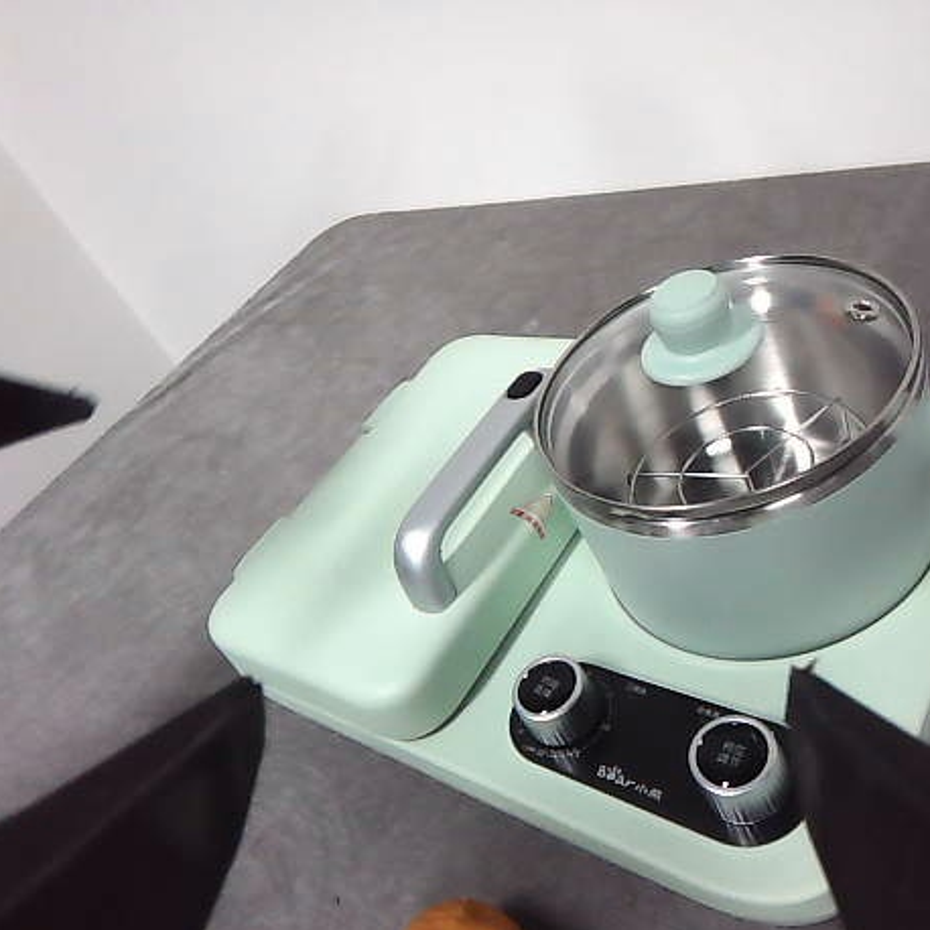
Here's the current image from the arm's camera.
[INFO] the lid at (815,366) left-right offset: Right by 12.1 cm
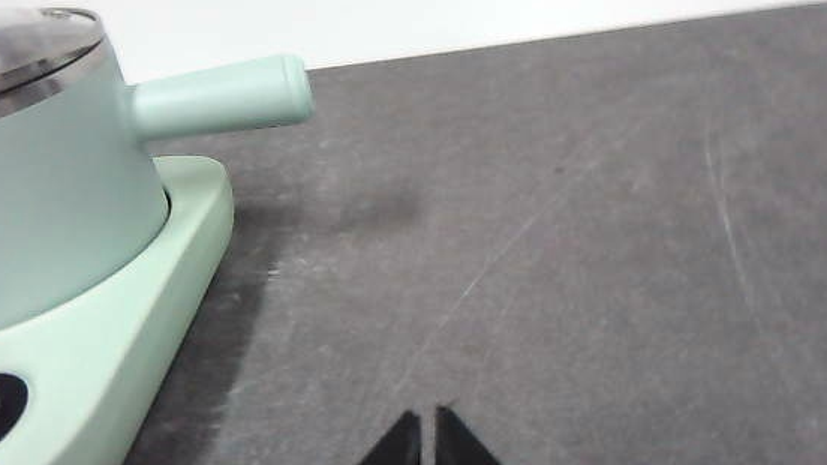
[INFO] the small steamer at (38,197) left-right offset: Left by 15.3 cm
